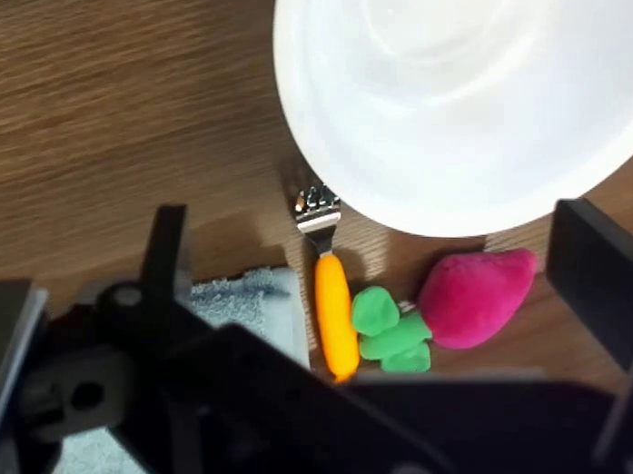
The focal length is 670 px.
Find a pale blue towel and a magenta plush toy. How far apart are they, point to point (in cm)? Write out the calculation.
Pale blue towel: pixel (254, 300), depth ~ 36.5 cm
Magenta plush toy: pixel (477, 286), depth ~ 37.6 cm
Offset in the image plane ~ 12.5 cm
Depth offset = 37.6 - 36.5 = 1.1 cm
Distance = sqrt(offset in the image plane**2 + depth offset**2) = sqrt(12.5**2 + 1.1**2) = 12.5 cm
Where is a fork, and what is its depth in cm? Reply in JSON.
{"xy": [315, 204], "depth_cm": 36.2}
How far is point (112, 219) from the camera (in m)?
0.337
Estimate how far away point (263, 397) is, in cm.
8.4
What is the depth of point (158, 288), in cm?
11.9
